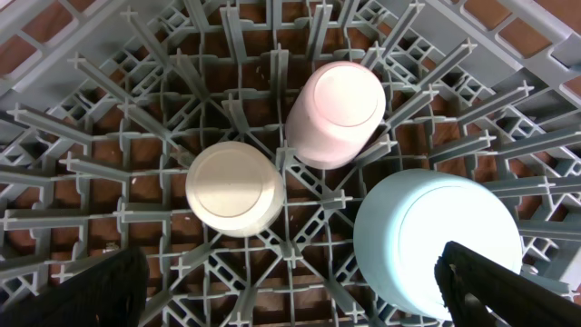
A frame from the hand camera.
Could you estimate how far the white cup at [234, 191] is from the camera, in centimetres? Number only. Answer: 19
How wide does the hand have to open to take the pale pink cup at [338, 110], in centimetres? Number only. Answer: 6
